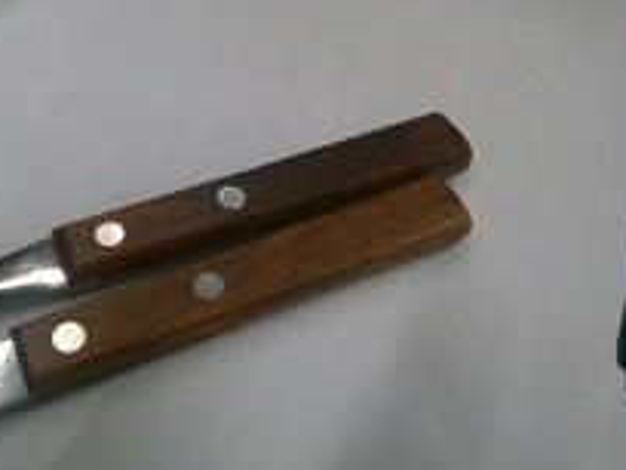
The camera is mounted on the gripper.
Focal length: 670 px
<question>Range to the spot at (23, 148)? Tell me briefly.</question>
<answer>The depth of the spot at (23, 148) is 15.1 centimeters.</answer>
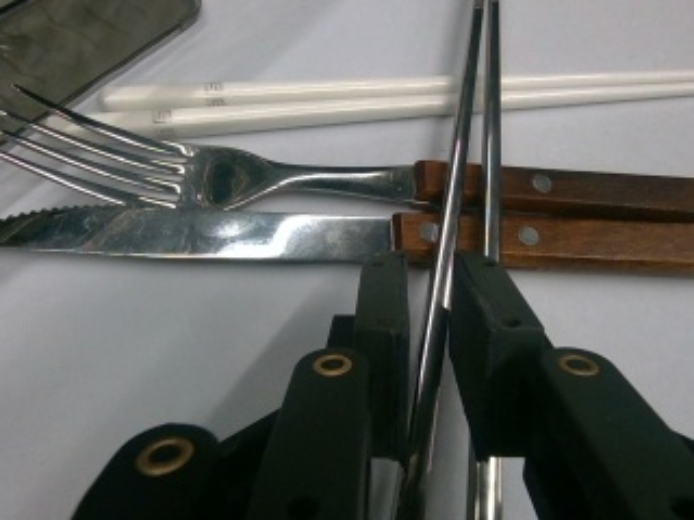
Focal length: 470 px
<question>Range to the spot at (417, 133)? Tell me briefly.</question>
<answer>The depth of the spot at (417, 133) is 15.5 centimeters.</answer>
